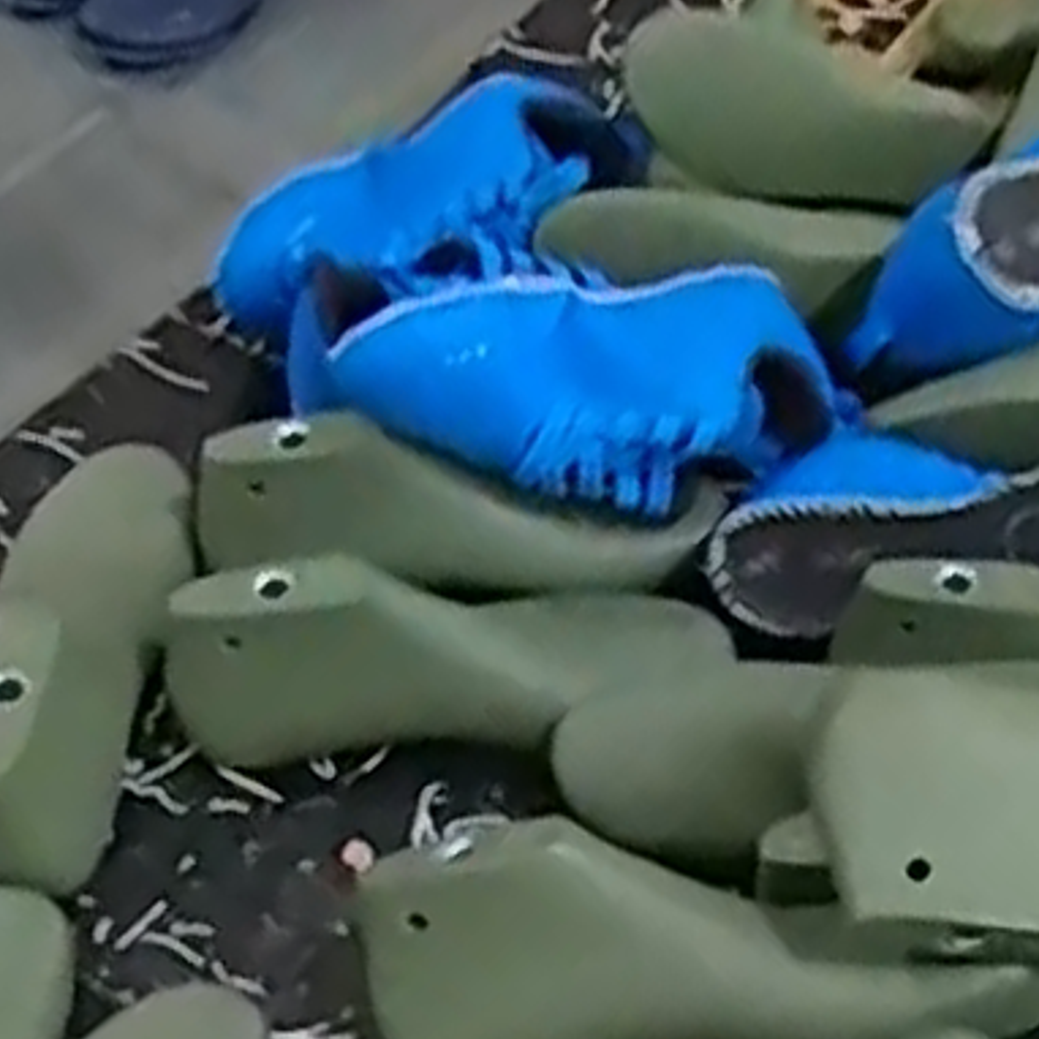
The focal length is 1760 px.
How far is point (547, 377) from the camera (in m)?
0.651
